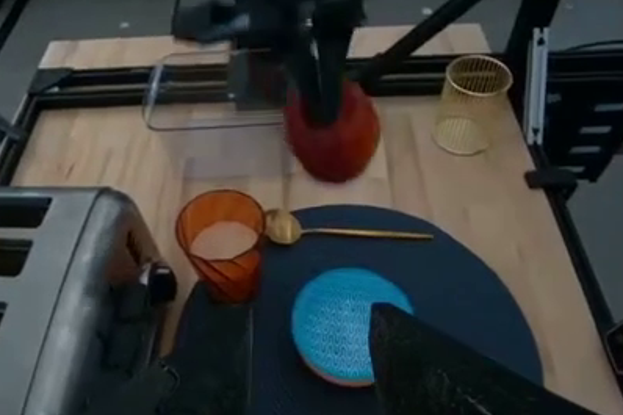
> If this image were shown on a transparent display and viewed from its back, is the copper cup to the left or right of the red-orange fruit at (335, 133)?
right
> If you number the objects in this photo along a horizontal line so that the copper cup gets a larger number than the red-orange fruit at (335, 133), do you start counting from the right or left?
right
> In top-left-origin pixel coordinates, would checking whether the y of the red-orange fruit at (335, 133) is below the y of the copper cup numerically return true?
yes
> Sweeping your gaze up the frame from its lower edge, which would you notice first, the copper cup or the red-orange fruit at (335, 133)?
the copper cup
